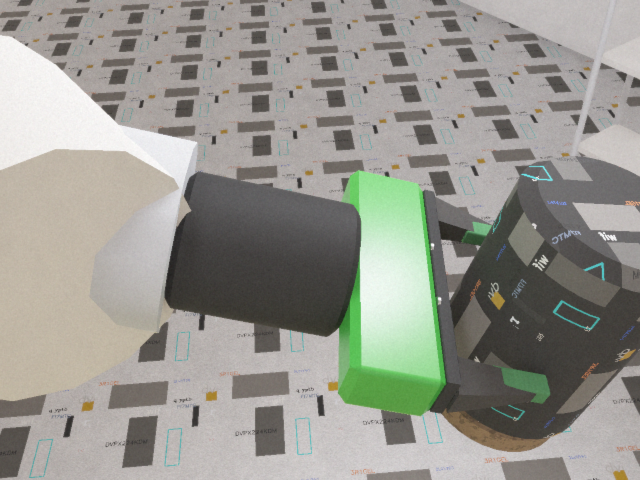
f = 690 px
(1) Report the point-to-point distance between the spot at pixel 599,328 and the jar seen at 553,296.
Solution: Best guess: 2.2 centimetres.
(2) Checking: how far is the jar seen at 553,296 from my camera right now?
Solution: That's 27.0 centimetres.
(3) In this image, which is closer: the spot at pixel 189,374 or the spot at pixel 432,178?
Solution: The nearer one is the spot at pixel 189,374.
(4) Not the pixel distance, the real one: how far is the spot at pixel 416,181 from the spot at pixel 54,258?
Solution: The distance is about 182.2 centimetres.
